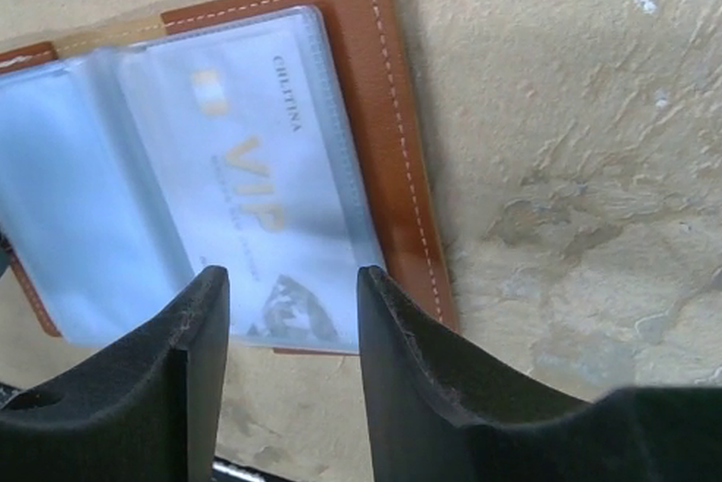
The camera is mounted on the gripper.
Q: With the gripper at the image centre, which of its sides is more likely to bump the pale VIP credit card near column 233, row 85, right or left?
A: left
Q: Should a person facing the camera turn left to look at the pale VIP credit card near column 233, row 85?
A: no
